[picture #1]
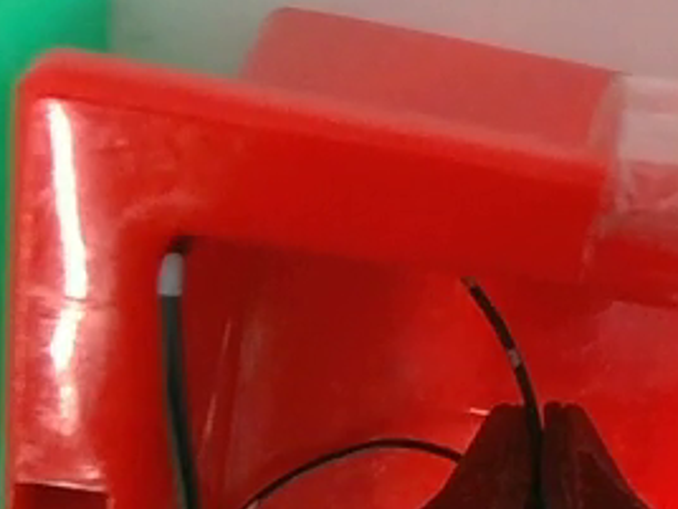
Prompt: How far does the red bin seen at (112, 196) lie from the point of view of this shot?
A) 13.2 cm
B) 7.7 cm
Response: B) 7.7 cm

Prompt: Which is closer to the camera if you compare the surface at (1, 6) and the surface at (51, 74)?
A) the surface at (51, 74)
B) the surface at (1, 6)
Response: A) the surface at (51, 74)

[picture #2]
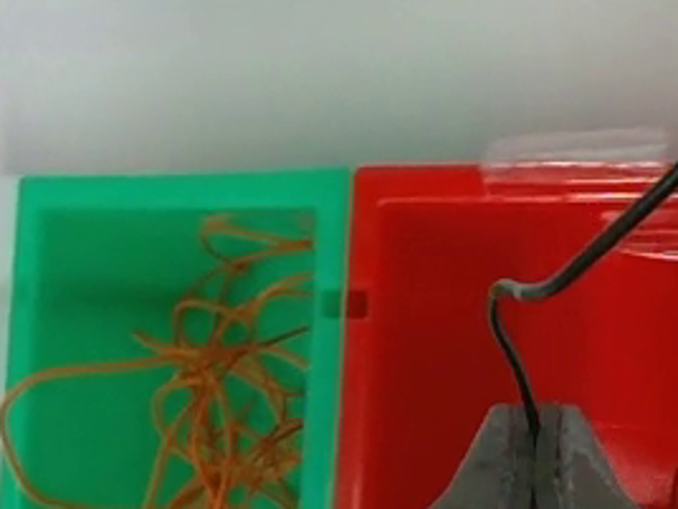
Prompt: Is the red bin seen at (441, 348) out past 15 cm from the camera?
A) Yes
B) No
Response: A) Yes

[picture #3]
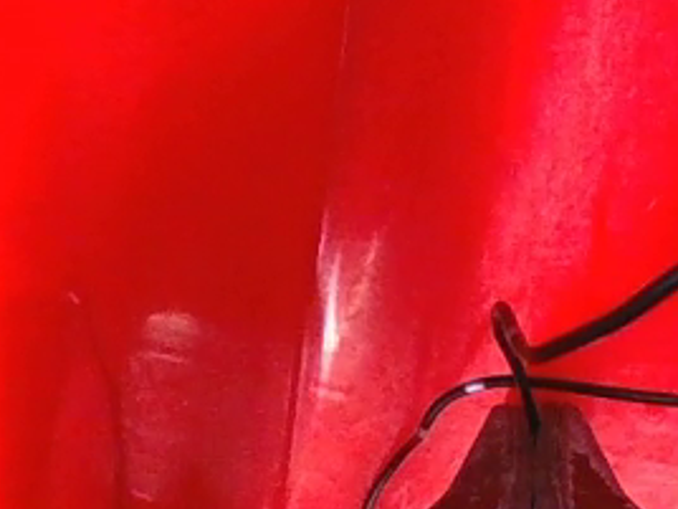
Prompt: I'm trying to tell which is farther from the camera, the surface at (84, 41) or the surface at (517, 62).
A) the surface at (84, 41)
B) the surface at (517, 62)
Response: B) the surface at (517, 62)

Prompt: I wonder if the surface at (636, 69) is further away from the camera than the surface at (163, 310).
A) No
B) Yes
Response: B) Yes

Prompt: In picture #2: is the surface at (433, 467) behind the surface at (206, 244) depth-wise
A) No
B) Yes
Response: A) No

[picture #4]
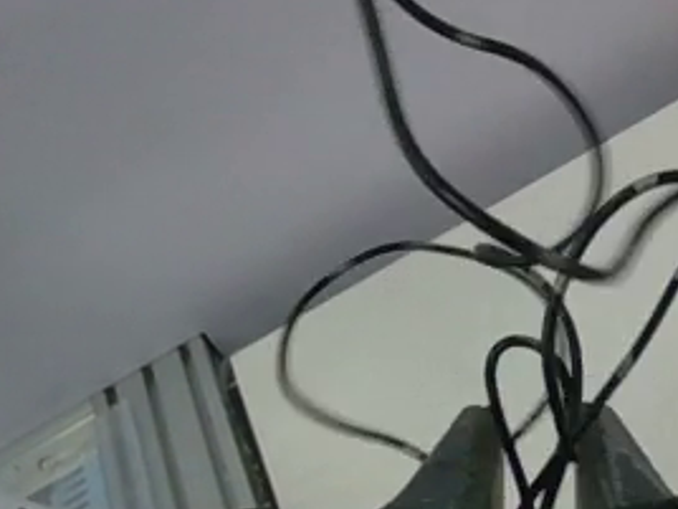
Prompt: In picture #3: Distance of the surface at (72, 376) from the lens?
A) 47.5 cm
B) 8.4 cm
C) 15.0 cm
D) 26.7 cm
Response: B) 8.4 cm

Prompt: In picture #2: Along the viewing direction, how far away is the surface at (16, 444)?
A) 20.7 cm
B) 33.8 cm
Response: B) 33.8 cm

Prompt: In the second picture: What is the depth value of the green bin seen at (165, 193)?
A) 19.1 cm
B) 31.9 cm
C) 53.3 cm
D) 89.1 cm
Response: B) 31.9 cm

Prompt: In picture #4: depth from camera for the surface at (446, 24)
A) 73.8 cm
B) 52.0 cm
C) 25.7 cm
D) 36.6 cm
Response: A) 73.8 cm

